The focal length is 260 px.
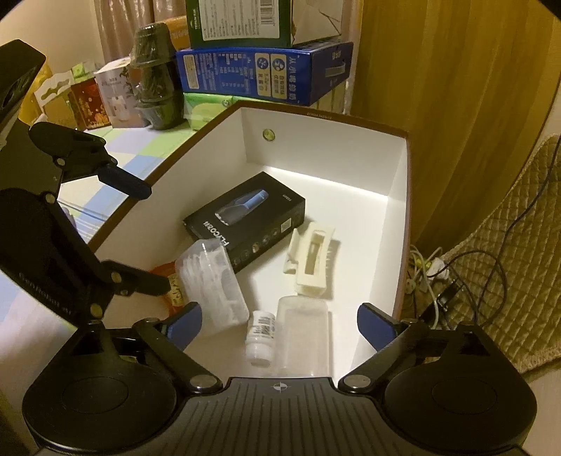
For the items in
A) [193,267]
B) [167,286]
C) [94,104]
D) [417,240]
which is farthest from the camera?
[417,240]

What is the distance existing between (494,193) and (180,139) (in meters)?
0.837

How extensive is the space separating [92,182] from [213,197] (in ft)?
1.022

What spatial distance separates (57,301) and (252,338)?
173 mm

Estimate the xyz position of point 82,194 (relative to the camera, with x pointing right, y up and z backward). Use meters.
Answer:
(-0.401, 0.099, -0.417)

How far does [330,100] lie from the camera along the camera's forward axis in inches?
17.37

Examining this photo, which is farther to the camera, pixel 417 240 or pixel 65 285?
pixel 417 240

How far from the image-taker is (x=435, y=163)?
22.60 inches

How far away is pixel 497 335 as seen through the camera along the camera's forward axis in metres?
0.379

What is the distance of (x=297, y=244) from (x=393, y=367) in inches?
9.51

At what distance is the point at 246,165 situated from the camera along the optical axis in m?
0.430

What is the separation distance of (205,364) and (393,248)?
21.7 centimetres

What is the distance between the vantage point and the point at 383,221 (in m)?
0.350

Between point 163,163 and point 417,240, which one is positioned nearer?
point 163,163

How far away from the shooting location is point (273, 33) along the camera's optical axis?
0.985 ft

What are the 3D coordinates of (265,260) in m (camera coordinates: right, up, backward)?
(-0.016, -0.021, -0.316)

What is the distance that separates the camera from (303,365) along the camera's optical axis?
23.7 cm

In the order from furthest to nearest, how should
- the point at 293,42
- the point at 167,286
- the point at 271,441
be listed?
the point at 293,42 → the point at 167,286 → the point at 271,441

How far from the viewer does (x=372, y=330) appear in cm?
11.6

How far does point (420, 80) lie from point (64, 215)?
0.635 m

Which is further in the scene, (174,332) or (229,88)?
(229,88)

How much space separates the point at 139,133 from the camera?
0.547 metres

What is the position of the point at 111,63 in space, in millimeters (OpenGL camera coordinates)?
(-442, 472, -460)
